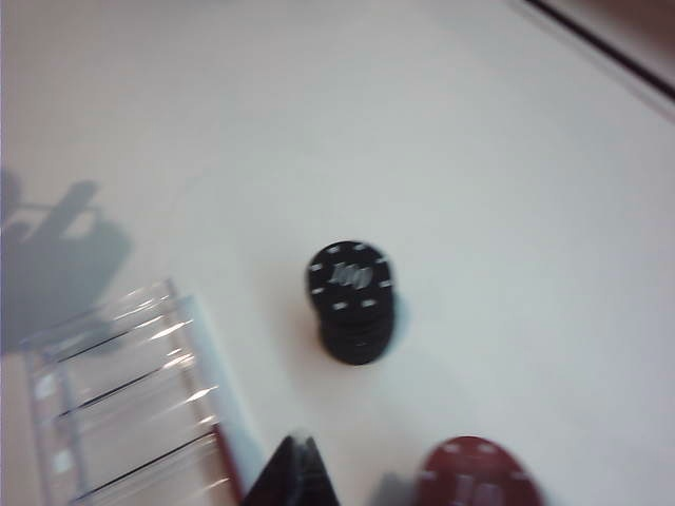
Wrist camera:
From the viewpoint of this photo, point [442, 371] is 23.5 cm away.
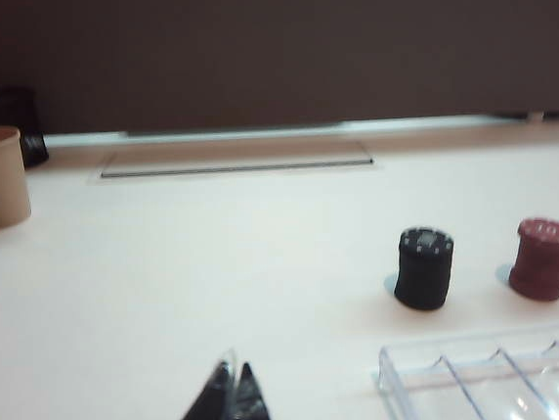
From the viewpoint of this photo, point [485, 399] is 27.5 cm away.
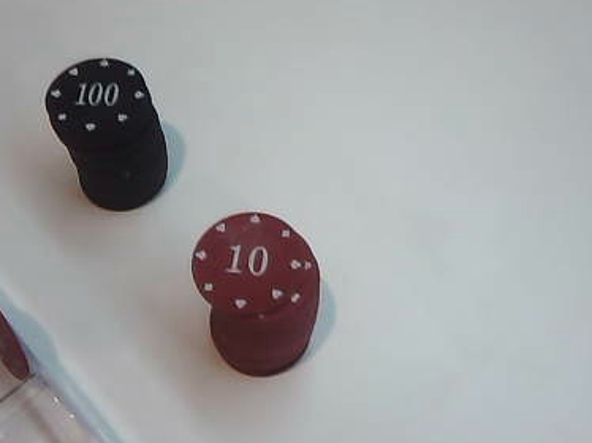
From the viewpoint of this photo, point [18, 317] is 29.1 cm away.
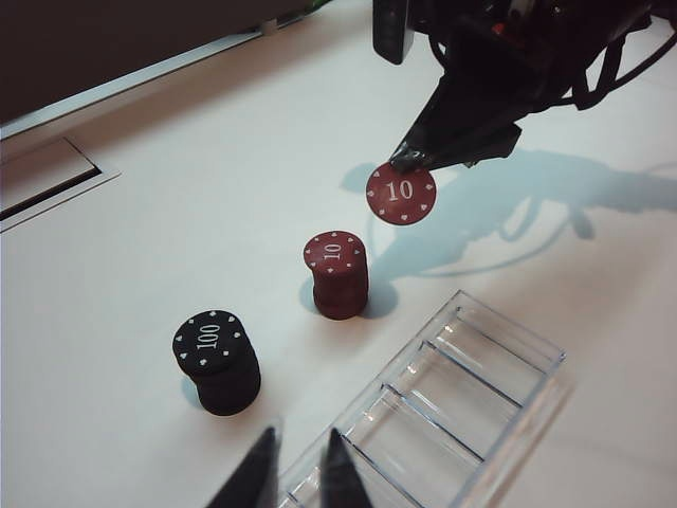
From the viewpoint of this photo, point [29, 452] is 27.9 cm away.
